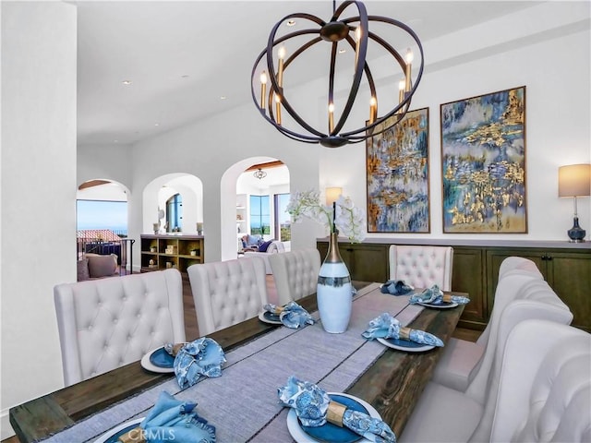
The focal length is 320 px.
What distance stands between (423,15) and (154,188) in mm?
6810

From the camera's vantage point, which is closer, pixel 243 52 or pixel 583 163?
pixel 583 163

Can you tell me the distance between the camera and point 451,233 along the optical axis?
379 centimetres

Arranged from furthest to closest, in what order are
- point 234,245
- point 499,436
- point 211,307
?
point 234,245 > point 211,307 > point 499,436

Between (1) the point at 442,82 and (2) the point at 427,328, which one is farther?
(1) the point at 442,82

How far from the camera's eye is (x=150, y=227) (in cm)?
814

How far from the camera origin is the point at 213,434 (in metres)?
0.73

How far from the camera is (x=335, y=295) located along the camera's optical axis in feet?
4.54

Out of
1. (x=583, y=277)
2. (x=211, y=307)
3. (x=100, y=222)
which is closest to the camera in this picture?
(x=211, y=307)

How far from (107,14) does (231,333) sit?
10.6ft

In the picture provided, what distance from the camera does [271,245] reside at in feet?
27.5

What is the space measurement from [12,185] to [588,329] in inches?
180

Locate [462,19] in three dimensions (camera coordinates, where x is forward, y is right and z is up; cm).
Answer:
(331, 171, 207)

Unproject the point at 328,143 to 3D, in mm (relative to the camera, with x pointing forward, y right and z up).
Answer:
(1628, 165, 393)

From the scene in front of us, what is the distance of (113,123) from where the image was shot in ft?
20.5

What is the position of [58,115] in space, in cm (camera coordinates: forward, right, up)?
(229, -168, 75)

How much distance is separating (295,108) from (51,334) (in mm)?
4010

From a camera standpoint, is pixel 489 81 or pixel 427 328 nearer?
pixel 427 328

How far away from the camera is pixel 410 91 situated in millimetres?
1571

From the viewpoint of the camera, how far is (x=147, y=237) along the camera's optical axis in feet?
24.9

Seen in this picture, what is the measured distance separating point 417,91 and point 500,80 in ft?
2.91

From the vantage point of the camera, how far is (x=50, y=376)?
2201 millimetres

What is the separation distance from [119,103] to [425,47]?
4.68 m
